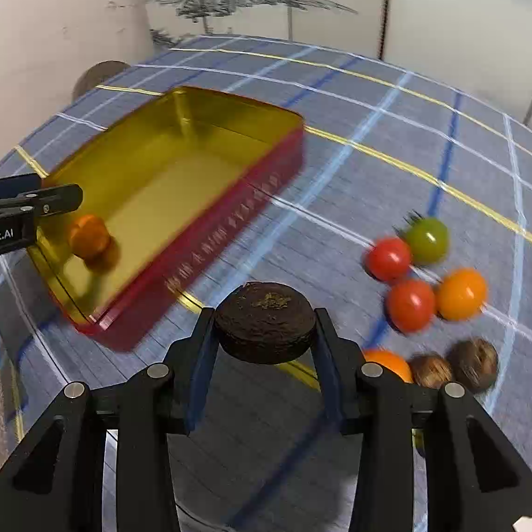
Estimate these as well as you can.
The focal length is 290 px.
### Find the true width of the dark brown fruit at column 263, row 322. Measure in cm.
Around 3.9 centimeters

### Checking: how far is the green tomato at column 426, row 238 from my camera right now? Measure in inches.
Around 6.8 inches

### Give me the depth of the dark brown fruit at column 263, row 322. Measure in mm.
Around 104 millimeters

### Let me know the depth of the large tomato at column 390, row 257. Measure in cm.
Around 17.1 centimeters

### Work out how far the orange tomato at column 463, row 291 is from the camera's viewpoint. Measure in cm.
Around 14.8 centimeters

